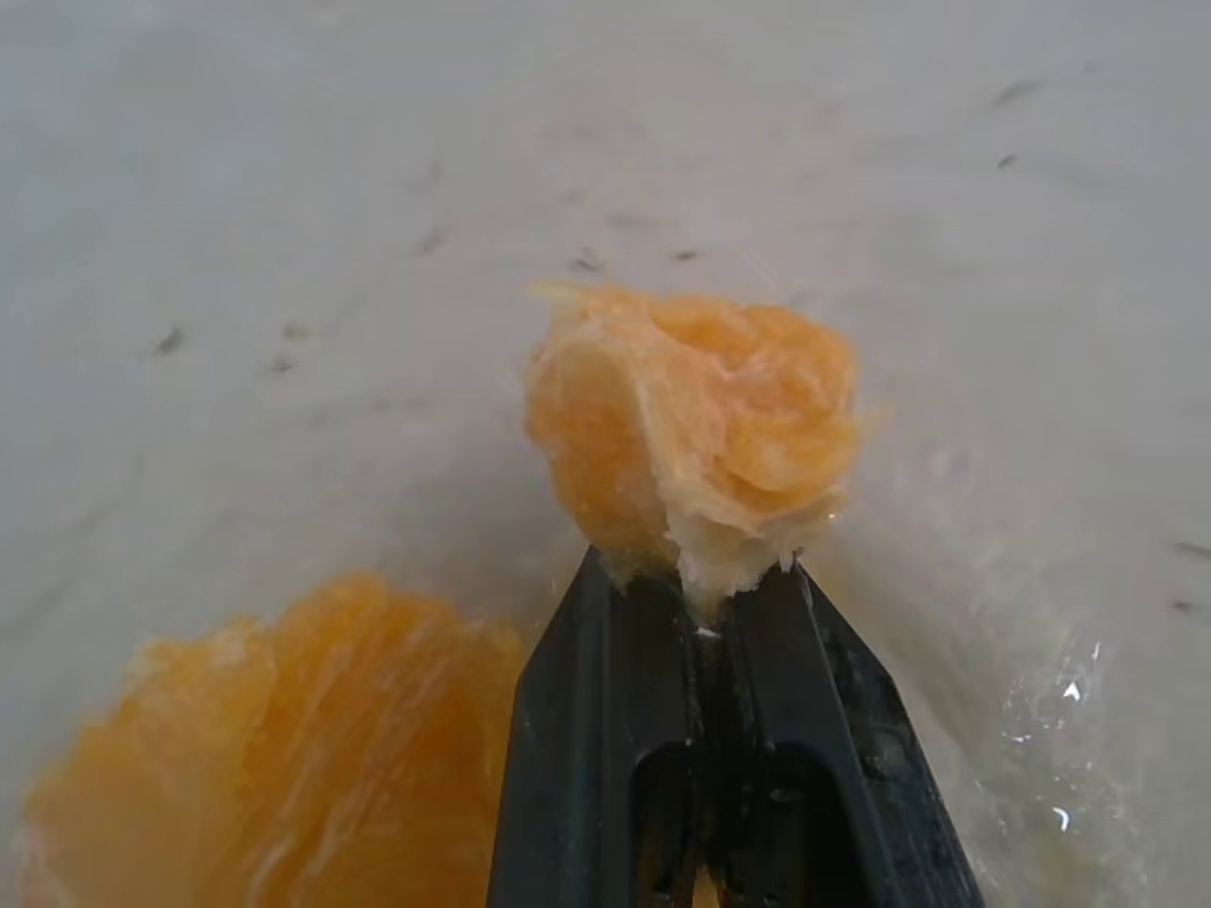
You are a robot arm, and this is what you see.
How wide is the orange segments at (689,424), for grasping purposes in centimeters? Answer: 3.4 cm.
